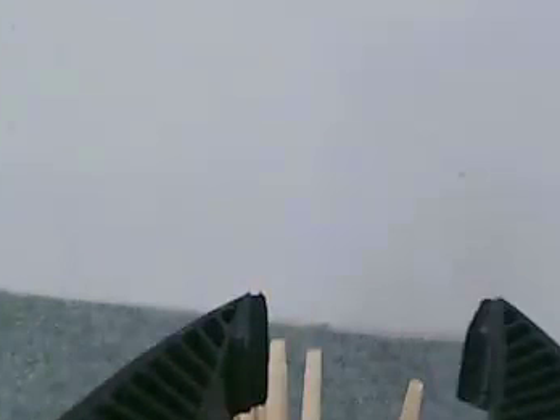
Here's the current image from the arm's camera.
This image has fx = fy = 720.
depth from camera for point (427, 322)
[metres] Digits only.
0.478
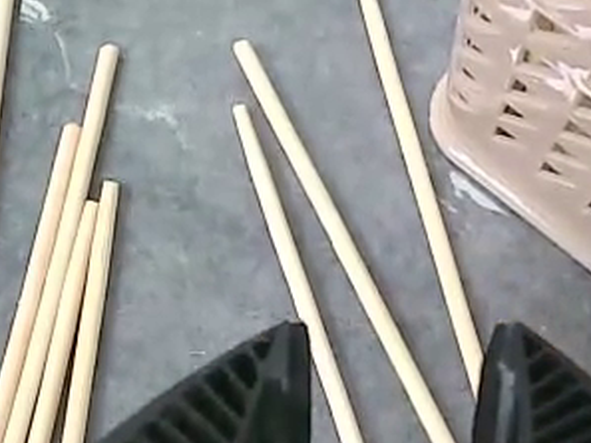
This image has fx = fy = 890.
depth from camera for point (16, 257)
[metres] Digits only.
0.267
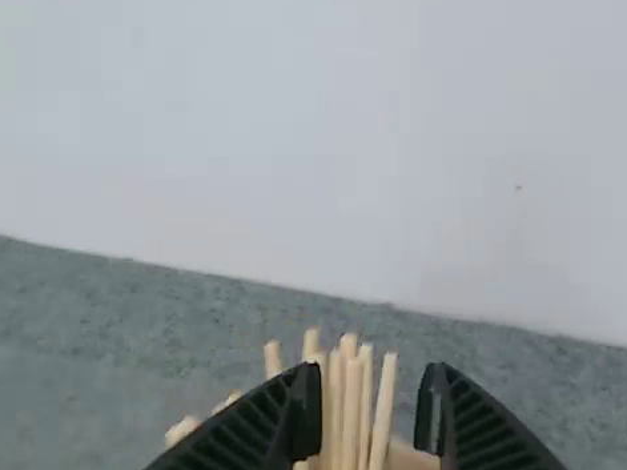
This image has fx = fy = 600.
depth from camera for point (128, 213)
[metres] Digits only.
0.485
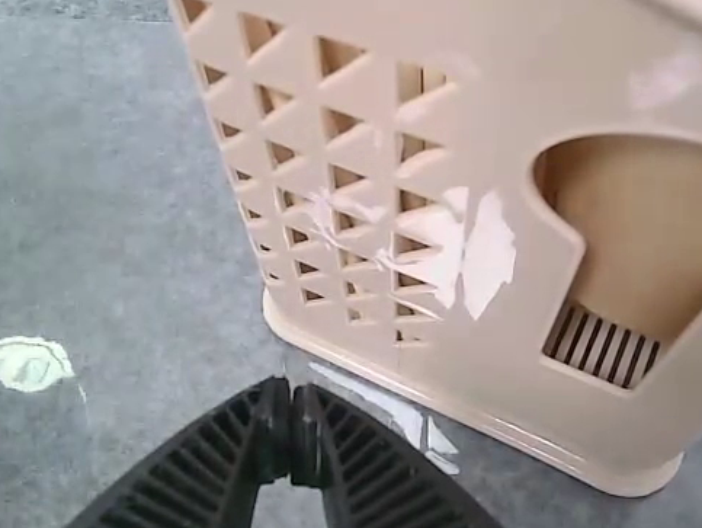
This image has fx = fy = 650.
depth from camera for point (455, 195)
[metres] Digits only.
0.126
